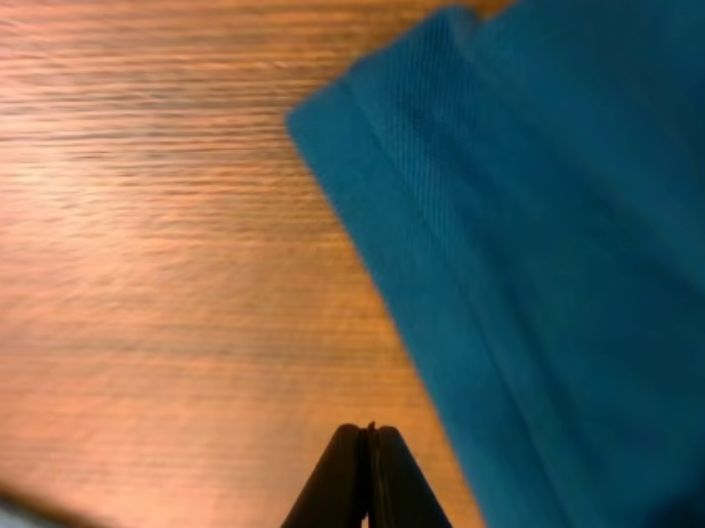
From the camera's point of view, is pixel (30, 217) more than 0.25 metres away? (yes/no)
no
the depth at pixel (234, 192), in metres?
0.129 metres
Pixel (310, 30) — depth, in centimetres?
12.1 centimetres
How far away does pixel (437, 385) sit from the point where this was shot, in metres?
0.128 metres
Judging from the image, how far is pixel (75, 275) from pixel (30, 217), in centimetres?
1.8 centimetres
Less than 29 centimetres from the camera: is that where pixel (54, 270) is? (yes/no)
yes
